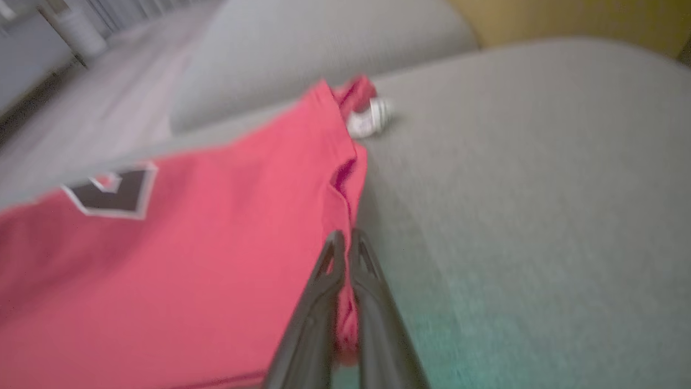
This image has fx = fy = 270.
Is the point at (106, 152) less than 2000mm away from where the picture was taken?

Yes.

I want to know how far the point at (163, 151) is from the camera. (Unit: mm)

300mm, roughly.

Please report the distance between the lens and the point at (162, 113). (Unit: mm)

1290mm or so.

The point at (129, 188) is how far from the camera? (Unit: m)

0.181m.

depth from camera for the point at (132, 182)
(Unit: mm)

The depth is 183mm.

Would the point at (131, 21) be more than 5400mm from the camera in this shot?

No.

